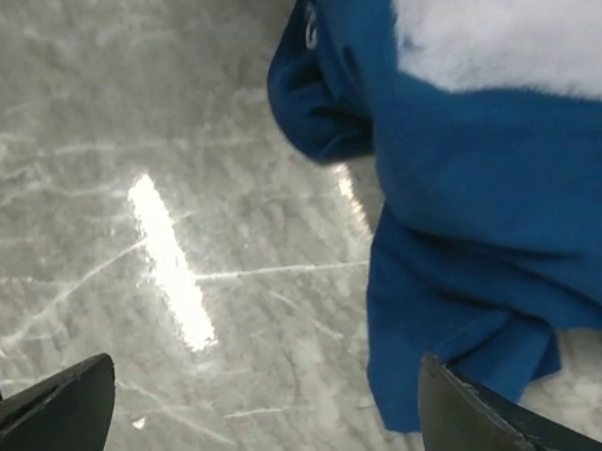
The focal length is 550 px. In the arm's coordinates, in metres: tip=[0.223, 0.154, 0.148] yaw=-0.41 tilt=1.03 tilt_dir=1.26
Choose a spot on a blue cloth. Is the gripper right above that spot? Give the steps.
Blue cloth: at (545, 212)
Going straight down, the gripper lands at: (317, 377)
Gap right in the image ≈ 0.098 m
Gap up in the image ≈ 0.065 m
Image right, in the arm's axes = (cos(yaw), sin(yaw)) = (cos(-0.41), sin(-0.41)) = (0.917, -0.399)
Image up, in the arm's axes = (-sin(yaw), cos(yaw)) = (0.399, 0.917)
Move = gap right · image right + gap up · image up = 0.098 · (0.917, -0.399) + 0.065 · (0.399, 0.917) = (0.116, 0.021) m
New position = tip + move = (0.223, 0.154) + (0.116, 0.021) = (0.339, 0.175) m
Distance to move = √(0.116² + 0.021²) = 0.118 m
Lined up (within 0.02 m)? 0.118 ≥ 0.02, so no
